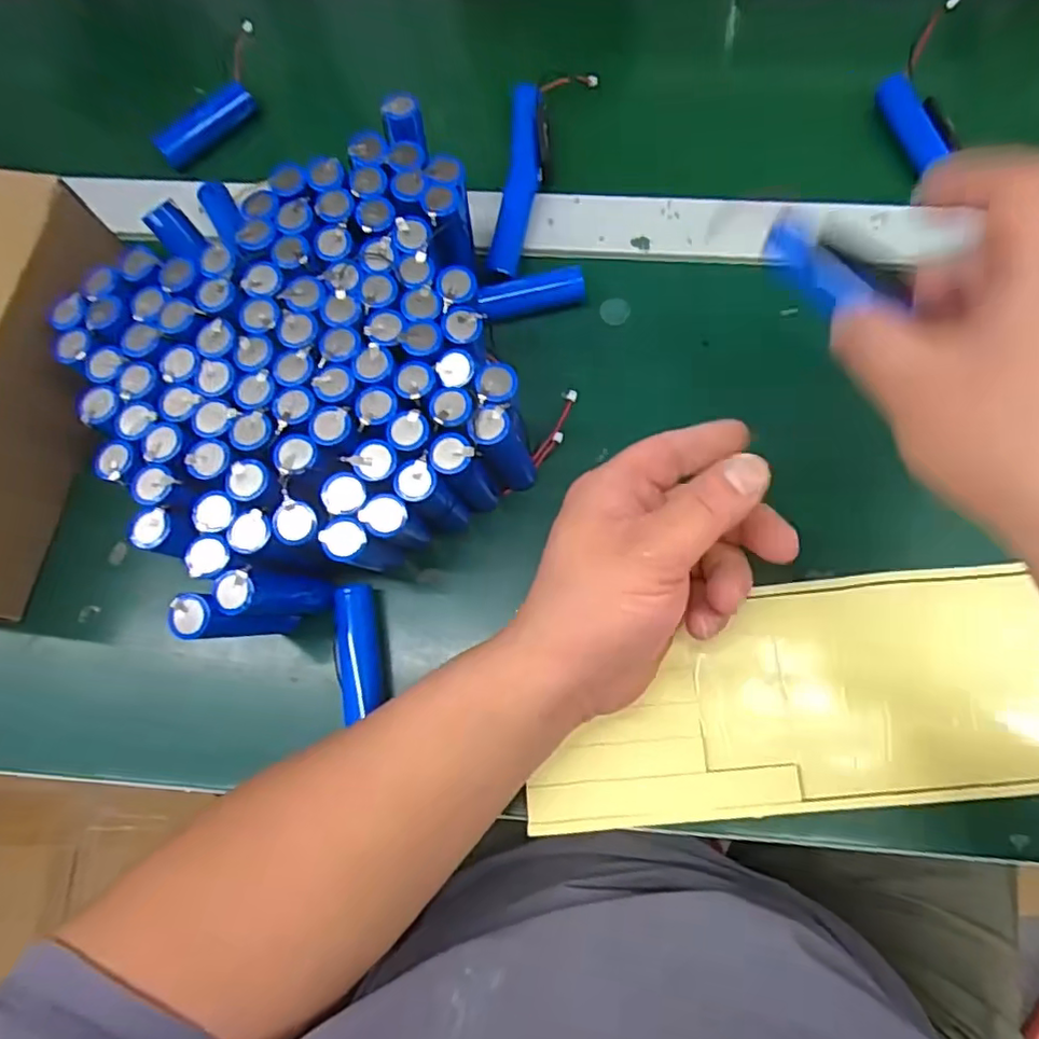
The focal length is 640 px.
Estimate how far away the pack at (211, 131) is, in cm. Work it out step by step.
Endpoints: (162, 157), (250, 91)
Actual size ≈ 6.8 cm
Apparent size = √((250 - 162)² + (157 - 91)²) = 110 px
Depth = focal length × actual size / apparent size = 640 × 6.8 / 110 = 39.6 cm
